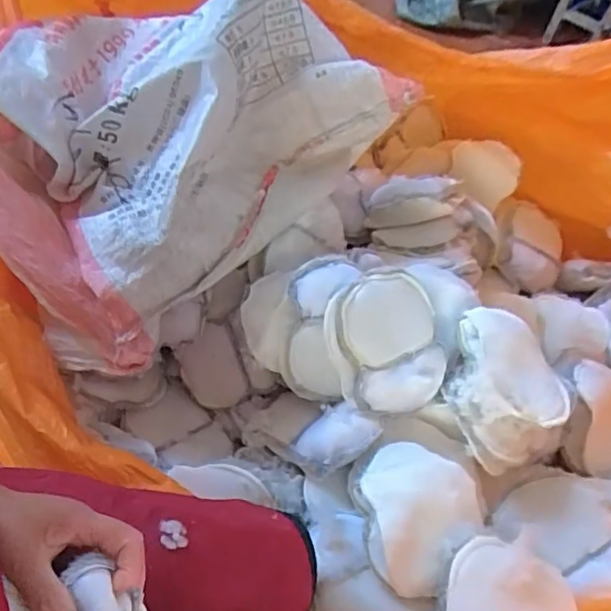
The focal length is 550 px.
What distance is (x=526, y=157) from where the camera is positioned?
45.91 inches

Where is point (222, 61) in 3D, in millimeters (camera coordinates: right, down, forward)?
(-103, -275, 683)

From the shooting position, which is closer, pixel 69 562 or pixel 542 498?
pixel 69 562

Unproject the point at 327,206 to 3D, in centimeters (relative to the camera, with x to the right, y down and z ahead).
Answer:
(2.2, -13.1, 82.3)

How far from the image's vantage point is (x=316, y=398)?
72.6cm

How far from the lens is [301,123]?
32.74 inches

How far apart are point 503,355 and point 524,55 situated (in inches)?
23.48

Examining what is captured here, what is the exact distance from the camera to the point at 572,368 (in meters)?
0.943

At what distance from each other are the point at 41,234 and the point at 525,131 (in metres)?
0.943

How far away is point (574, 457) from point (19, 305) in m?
0.848

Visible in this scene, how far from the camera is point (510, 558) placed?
0.600 metres

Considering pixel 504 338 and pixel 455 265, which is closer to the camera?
pixel 504 338

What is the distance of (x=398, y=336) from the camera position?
2.295 feet

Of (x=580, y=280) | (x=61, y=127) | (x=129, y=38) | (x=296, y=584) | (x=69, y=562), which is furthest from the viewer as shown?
(x=580, y=280)

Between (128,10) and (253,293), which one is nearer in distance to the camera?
(253,293)

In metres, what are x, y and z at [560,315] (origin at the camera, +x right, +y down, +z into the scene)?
(0.425, 0.030, 1.046)

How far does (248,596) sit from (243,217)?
45.1 centimetres

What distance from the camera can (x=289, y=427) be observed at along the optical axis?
725 millimetres

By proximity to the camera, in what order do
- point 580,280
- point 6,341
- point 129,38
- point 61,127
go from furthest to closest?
point 580,280 → point 129,38 → point 61,127 → point 6,341

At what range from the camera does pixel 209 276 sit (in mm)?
664

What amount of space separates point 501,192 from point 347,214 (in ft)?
1.151

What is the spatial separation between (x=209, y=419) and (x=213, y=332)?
13.3cm

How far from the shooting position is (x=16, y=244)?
637 millimetres
